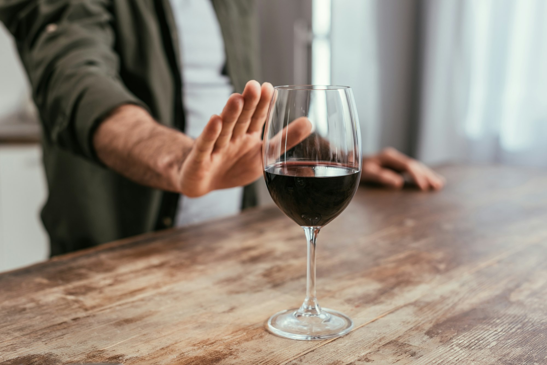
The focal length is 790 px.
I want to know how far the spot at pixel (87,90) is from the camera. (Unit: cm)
Roughly 100.4cm.
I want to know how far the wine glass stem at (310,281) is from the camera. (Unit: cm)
Roughly 70.5cm.
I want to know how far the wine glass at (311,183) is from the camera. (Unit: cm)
Roughly 66.7cm.
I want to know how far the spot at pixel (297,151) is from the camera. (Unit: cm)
Roughly 66.8cm.
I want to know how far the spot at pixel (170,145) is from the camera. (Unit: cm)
Roughly 88.4cm.
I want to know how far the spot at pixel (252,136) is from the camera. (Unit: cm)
Roughly 82.0cm.
